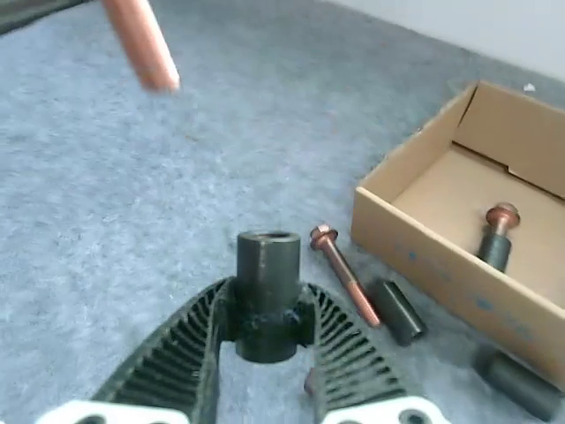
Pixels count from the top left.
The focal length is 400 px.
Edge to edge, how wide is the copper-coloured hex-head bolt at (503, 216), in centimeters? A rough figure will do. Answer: About 2 centimeters
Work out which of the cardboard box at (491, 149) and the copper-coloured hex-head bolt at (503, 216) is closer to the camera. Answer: The copper-coloured hex-head bolt
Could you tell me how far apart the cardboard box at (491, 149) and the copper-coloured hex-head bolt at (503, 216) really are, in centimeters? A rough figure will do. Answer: About 7 centimeters
